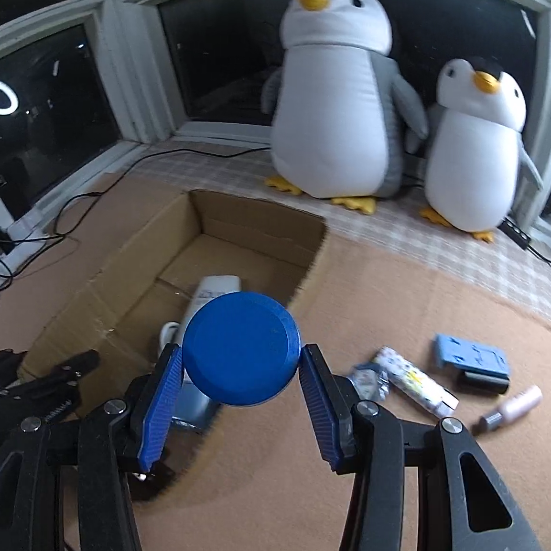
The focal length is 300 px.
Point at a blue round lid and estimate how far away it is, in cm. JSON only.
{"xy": [240, 347], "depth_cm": 11.2}
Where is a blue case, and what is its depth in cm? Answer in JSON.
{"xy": [466, 355], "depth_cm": 18.4}
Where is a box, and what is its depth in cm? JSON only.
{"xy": [205, 232], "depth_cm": 34.3}
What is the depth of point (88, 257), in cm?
36.8
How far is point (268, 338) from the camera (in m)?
0.112
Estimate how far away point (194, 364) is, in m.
0.112
